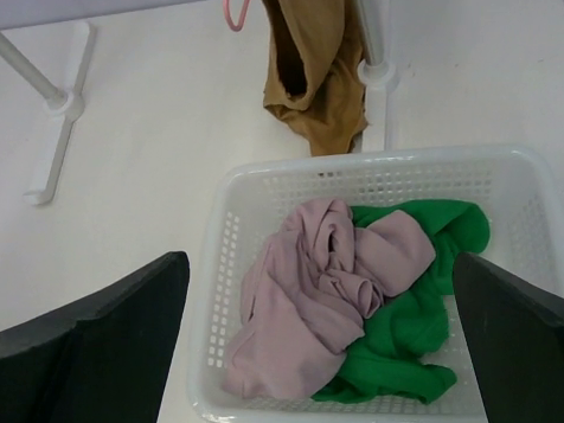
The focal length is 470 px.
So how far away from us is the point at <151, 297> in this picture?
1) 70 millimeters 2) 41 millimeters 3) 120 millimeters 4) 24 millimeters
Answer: 3) 120 millimeters
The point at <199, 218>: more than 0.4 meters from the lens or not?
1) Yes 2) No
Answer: 1) Yes
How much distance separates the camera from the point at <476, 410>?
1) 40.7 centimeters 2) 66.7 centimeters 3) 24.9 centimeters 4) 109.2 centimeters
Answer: 1) 40.7 centimeters
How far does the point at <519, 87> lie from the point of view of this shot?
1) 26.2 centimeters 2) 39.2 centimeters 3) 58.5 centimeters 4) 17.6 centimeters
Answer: 3) 58.5 centimeters
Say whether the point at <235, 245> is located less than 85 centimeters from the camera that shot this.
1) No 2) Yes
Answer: 2) Yes
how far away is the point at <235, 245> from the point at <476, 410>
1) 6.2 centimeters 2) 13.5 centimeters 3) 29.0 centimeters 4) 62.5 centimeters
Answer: 3) 29.0 centimeters
